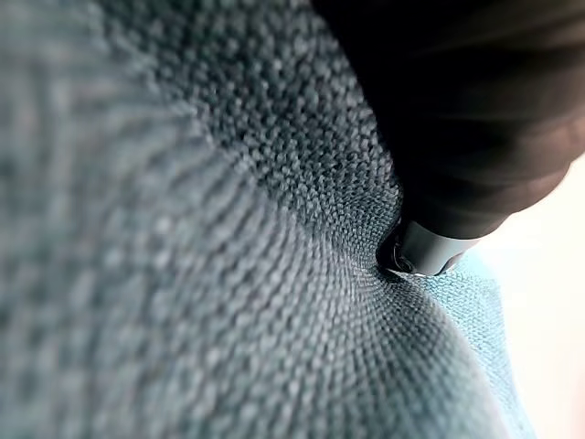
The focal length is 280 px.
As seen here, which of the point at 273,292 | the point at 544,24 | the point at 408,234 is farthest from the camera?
the point at 408,234

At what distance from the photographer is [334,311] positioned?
2.85 inches

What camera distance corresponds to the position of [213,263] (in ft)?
0.173

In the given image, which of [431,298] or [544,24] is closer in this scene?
[544,24]

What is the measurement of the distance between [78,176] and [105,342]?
26mm

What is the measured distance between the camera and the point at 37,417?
0.116ft

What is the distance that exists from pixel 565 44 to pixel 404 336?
0.228ft

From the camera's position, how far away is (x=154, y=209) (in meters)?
0.048

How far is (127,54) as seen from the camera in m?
0.047

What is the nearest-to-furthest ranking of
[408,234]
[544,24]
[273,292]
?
[544,24], [273,292], [408,234]

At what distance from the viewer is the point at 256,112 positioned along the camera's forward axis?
0.059 meters

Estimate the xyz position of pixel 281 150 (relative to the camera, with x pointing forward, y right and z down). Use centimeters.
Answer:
(6.4, -0.4, -1.9)

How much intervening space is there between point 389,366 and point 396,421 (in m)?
0.013

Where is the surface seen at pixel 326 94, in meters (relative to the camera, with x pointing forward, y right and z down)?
(0.060, 0.006, -0.030)

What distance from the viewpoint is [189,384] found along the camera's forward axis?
4.9 cm

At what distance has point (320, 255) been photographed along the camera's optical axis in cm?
7.4

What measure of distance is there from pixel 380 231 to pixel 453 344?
0.036m

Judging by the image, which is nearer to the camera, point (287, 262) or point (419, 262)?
point (287, 262)

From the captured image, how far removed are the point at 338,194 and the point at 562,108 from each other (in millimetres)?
45

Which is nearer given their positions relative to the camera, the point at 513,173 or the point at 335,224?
the point at 513,173

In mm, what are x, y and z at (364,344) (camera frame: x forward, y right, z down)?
(76, 17, 29)

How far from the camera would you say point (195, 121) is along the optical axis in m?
0.056

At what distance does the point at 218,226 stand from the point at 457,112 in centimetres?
4.9
